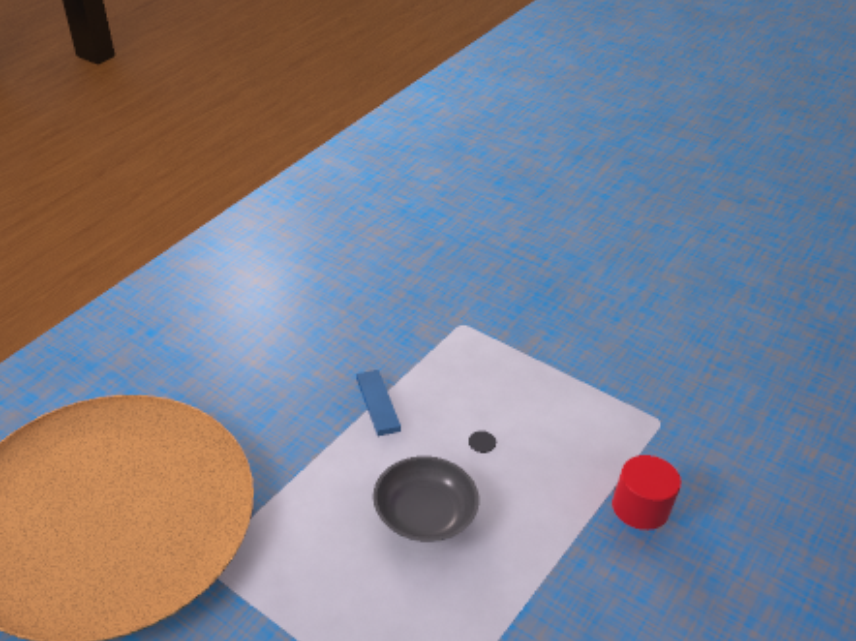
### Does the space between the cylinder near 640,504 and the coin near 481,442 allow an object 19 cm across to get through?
No

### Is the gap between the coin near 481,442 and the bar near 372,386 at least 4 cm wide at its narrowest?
Yes

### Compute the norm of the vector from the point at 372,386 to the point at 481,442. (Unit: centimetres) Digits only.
11

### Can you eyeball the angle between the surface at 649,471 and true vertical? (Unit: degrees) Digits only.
90

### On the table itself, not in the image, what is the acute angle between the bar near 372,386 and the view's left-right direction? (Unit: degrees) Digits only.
72

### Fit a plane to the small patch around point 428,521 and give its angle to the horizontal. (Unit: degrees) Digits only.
1

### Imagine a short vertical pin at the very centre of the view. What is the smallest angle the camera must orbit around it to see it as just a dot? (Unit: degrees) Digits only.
49

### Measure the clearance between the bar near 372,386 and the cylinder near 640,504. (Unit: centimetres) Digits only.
18

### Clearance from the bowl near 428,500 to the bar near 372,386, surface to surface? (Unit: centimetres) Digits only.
5

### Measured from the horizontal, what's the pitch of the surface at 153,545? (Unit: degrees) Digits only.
0

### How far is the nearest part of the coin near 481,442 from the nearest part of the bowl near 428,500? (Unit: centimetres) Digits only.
4

